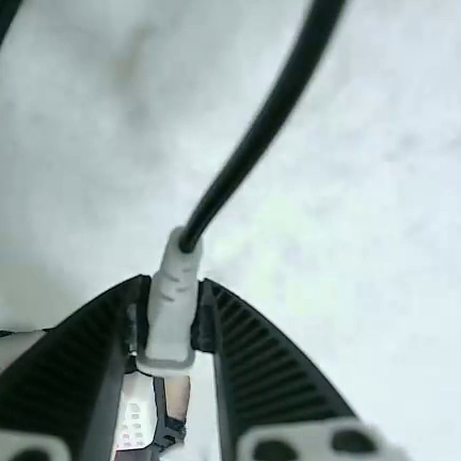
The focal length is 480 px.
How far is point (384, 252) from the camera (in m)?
0.159
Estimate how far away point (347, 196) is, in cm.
14.6
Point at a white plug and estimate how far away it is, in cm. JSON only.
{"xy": [168, 355], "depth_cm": 12.9}
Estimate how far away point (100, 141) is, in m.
0.148
